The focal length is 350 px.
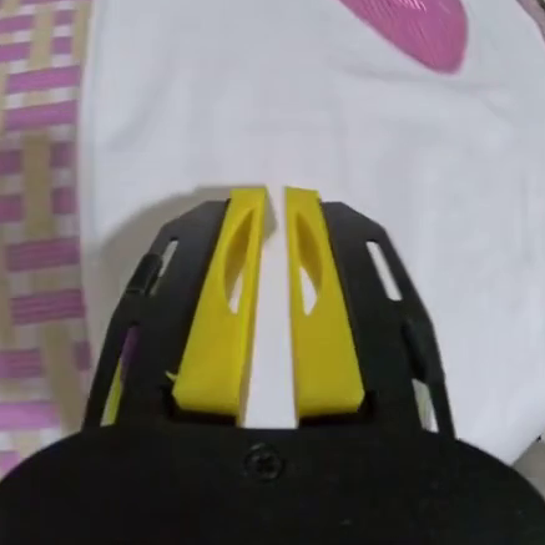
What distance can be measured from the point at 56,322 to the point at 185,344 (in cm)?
9.3

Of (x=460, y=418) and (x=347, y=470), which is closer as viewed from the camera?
(x=347, y=470)

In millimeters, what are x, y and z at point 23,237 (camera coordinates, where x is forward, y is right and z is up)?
(134, -110, 10)

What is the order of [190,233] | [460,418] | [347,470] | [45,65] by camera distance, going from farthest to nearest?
[460,418] → [45,65] → [190,233] → [347,470]

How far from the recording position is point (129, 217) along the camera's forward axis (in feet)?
0.49

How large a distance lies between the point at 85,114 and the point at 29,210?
54 mm

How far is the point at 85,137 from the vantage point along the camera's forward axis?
14.5 cm

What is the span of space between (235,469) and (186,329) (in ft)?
0.11

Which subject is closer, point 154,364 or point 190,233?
point 154,364

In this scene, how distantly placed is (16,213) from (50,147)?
35 mm

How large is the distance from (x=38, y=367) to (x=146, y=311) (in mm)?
90

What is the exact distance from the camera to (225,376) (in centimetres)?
7.2

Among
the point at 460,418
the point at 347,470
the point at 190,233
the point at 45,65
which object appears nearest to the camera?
the point at 347,470

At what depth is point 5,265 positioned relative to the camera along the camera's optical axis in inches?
5.13

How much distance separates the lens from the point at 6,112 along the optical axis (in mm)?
133

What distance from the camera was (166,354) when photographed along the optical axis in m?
0.07

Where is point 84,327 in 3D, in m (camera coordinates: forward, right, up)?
(0.139, -0.079, -0.026)

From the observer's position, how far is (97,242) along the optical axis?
5.69 inches

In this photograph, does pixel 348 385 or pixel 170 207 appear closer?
pixel 348 385

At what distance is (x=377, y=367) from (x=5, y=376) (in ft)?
0.48

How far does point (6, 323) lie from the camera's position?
5.05 inches

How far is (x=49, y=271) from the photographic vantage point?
0.14m

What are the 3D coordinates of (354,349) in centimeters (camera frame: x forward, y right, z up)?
(7.6, 1.8, -1.7)
